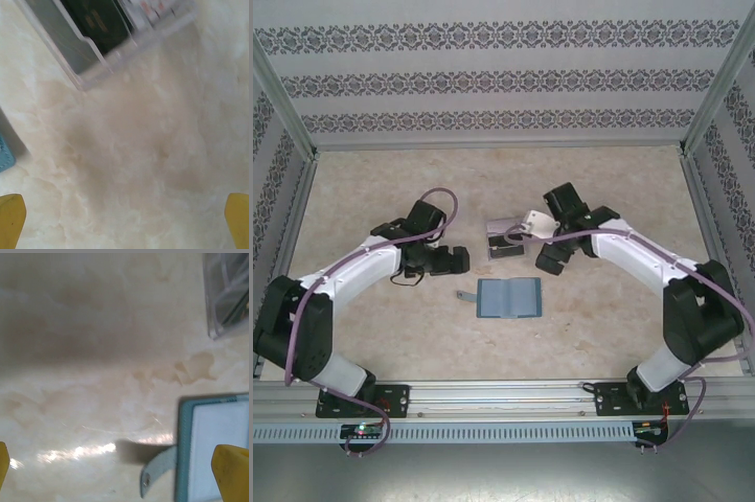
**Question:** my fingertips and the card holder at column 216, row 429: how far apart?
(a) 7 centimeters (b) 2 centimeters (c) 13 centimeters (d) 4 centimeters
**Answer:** c

